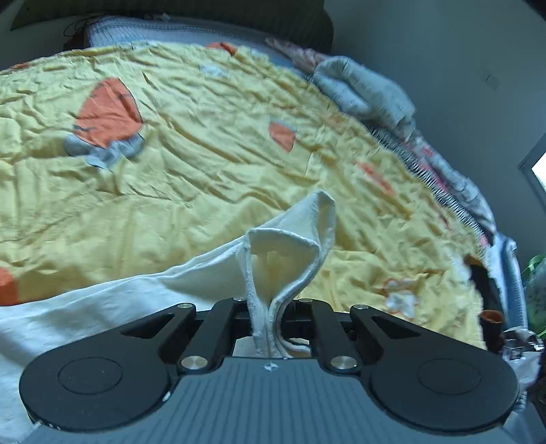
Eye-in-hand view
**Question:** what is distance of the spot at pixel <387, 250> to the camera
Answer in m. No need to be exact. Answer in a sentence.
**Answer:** I'd say 0.30 m.

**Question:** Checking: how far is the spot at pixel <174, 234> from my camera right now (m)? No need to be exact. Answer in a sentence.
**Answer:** Its depth is about 0.19 m.

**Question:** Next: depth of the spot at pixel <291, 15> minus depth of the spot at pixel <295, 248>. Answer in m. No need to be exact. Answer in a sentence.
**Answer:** Depth difference is 1.07 m.

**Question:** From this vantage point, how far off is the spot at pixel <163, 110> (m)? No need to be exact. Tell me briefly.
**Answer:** Roughly 0.29 m from the viewpoint.

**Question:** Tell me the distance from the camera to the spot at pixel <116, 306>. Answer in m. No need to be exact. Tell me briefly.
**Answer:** Estimated at 0.13 m.

